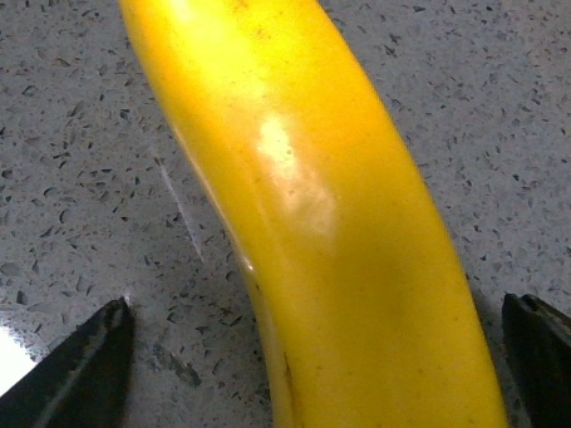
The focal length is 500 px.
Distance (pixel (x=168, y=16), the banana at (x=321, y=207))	1.6 inches
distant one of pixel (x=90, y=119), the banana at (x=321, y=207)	Pixel (x=90, y=119)
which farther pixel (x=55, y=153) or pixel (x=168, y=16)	Pixel (x=55, y=153)
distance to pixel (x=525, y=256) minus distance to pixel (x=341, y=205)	2.2 inches
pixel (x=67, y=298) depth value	4.0 inches
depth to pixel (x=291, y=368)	3.1 inches
